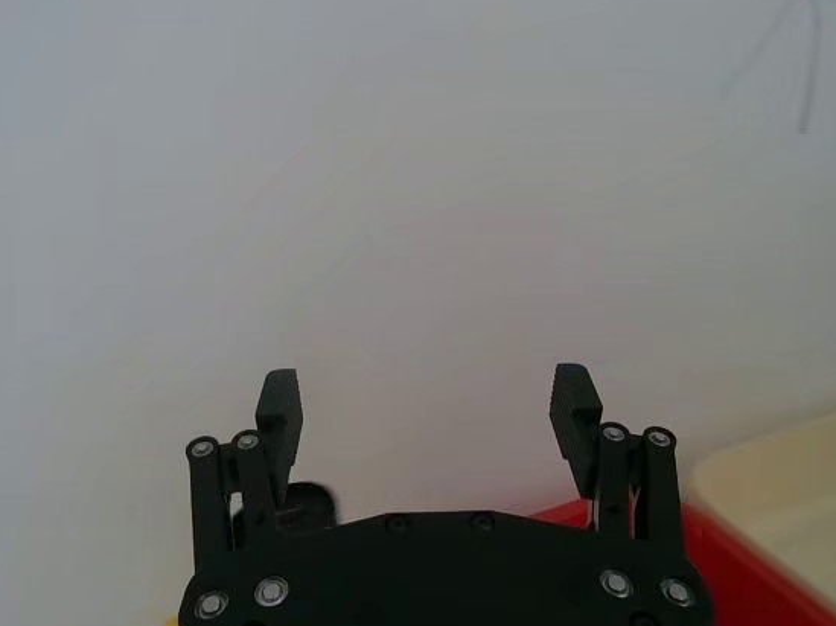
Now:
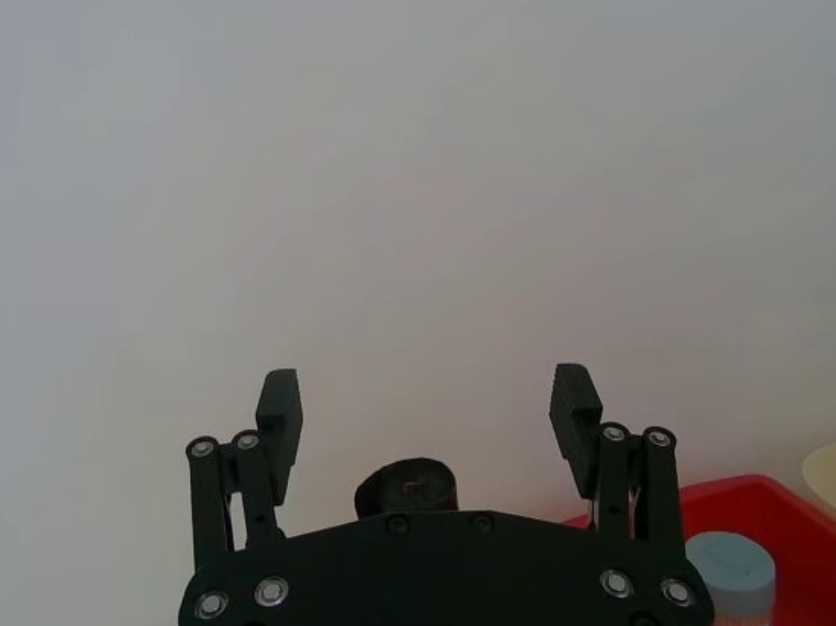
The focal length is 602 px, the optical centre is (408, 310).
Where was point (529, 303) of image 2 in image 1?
[430, 315]
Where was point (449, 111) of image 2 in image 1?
[344, 115]
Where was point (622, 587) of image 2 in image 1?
on the gripper
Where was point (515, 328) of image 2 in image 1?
[416, 341]
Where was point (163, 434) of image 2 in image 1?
[28, 461]
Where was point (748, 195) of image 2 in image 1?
[648, 208]
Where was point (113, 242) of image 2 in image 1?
out of view
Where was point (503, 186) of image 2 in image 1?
[401, 194]
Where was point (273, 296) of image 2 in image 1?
[152, 308]
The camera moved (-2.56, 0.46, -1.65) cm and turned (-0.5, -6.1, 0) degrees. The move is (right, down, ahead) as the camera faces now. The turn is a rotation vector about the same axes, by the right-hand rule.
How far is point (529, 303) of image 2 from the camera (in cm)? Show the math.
In image 1: (430, 315)
Lens distortion: small
Corrected for the turn = (430, 315) rotated by (0.5, 6.1, 0) degrees = (495, 310)
Disparity in x = 495 - 529 = -34 px
Pixels from centre = 495 - 408 = 87 px
Depth = (focal length · move right - pixels from centre · move ahead) / disparity = (602 · (-2.56) - 87 · (-1.65)) / (-34) = (-1541.12 - (-143.55)) / (-34) = -1397.57 / (-34) = 41.1 cm
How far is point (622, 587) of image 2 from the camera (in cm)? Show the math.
In image 1: it moves with the camera, so can't triangulate
Depth by eye ≈ 9.9 cm
